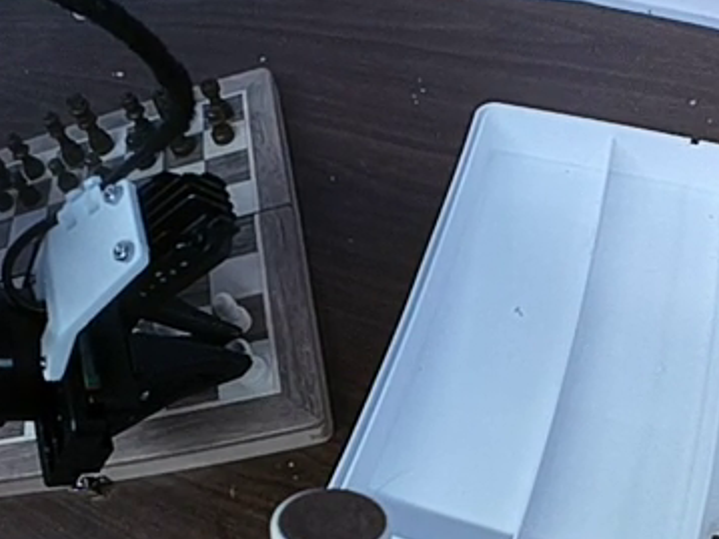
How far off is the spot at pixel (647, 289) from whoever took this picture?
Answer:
around 36.4 cm
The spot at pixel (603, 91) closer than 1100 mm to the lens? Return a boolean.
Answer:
true
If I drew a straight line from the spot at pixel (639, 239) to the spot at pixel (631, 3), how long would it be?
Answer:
around 25.2 cm
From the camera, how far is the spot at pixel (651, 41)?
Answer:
around 48.0 cm
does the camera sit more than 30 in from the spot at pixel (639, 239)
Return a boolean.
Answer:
false
